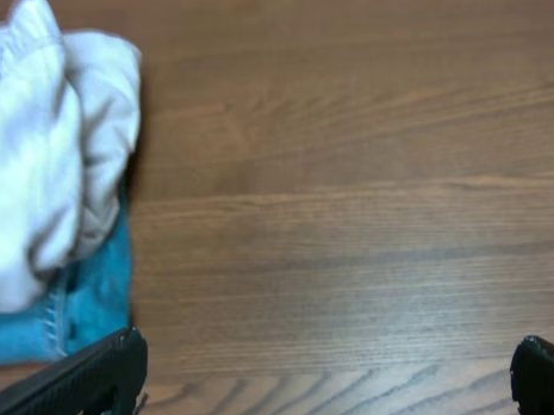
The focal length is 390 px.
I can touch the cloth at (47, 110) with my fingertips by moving 0.222 m to the left, 0.013 m up and 0.232 m forward.
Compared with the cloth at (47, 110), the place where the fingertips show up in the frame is lower.
